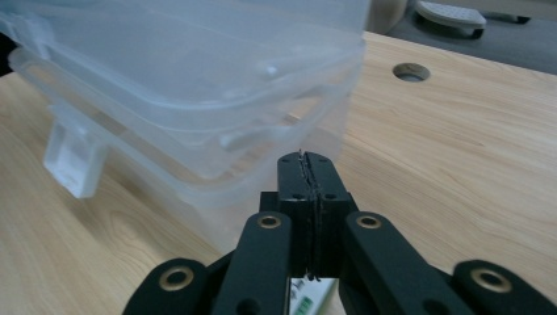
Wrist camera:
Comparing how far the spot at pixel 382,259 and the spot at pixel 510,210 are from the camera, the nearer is the spot at pixel 382,259.
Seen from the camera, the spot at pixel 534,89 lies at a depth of 349 millimeters.
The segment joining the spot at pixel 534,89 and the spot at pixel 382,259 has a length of 426 millimeters.
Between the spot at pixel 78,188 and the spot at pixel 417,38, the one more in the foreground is the spot at pixel 78,188.
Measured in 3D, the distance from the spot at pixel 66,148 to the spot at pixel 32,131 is 187 millimeters.
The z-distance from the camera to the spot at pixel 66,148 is 244 millimeters.
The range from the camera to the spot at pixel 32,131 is 368 millimeters.
